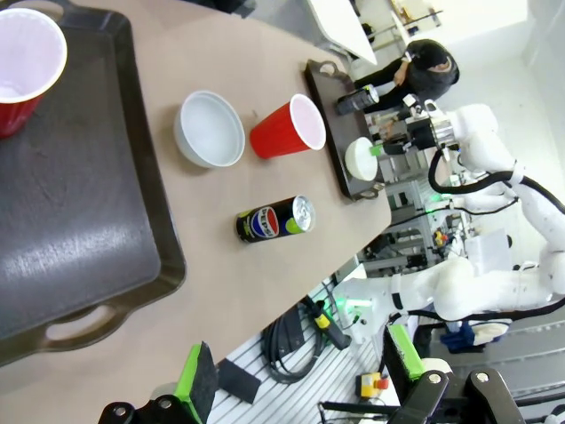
1. Is it the point at <487, 63> or the point at <354, 100> that's closer to the camera?
a: the point at <354, 100> b: the point at <487, 63>
a
2. Is it the point at <244, 357> or the point at <386, 209> that's closer to the camera?
a: the point at <386, 209> b: the point at <244, 357>
b
3. How far apart are the point at <244, 357> and the point at <383, 35> in real space, point to point?
a: 521 cm b: 341 cm
a
4. What's the camera's distance to the point at <383, 35>?
a: 923 cm b: 214 cm c: 445 cm d: 1916 cm
c
5. From the point at <447, 20>, how far is the point at <487, 63>?
a: 107 cm b: 24 cm c: 51 cm
a
6. what is distance of the point at <381, 28> to the camera
a: 442 cm b: 750 cm
a
7. Tell me the distance from the viewpoint to the point at <447, 20>.
a: 406 cm b: 235 cm
a
8. The point at <381, 28> to the point at <354, 100>, how far?
a: 761 cm b: 1239 cm c: 2020 cm d: 467 cm
d
